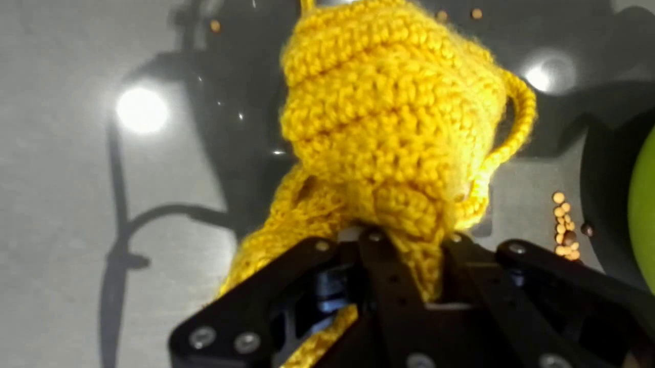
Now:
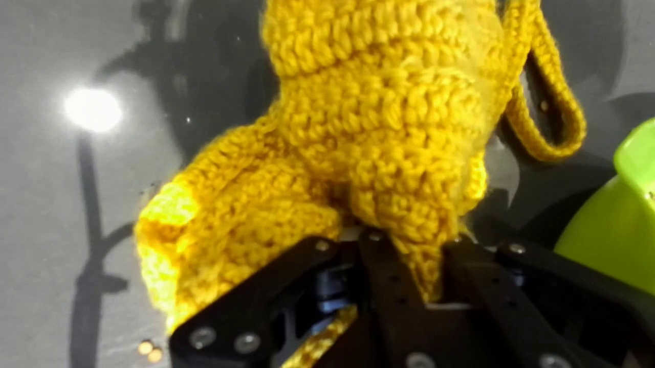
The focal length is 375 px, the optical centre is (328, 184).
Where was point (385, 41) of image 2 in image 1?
moved
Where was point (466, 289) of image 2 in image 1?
on the gripper
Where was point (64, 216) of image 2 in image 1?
hidden
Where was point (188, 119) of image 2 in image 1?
hidden
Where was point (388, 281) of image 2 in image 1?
on the gripper
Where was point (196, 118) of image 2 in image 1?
hidden
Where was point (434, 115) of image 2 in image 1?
moved
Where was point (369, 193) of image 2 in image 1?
moved
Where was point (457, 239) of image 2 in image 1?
on the gripper
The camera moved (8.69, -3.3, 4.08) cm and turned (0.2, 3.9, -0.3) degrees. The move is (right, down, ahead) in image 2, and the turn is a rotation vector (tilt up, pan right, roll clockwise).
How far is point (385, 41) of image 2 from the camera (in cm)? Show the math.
Same point in image 1: it moved, so can't triangulate
Depth by eye ≈ 11.8 cm
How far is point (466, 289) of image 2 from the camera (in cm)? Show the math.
Same point in image 1: it moves with the camera, so can't triangulate
Depth by eye ≈ 10.1 cm
